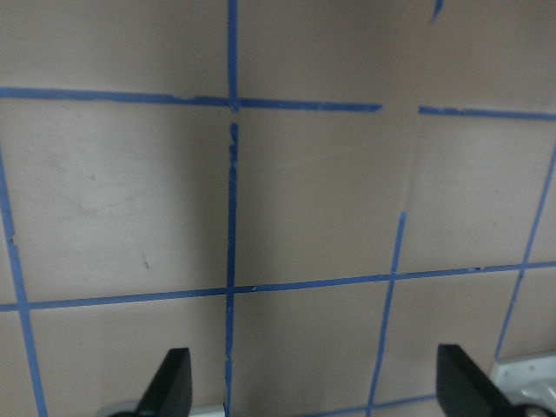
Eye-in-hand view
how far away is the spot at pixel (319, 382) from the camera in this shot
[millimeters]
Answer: 632 millimeters
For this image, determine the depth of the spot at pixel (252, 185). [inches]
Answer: 19.2 inches
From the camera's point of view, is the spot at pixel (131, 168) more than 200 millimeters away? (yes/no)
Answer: yes
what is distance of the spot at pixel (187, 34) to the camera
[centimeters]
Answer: 41.1 centimeters
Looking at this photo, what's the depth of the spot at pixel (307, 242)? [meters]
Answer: 0.537 meters
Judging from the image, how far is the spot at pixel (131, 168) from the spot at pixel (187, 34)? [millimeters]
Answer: 154 millimeters
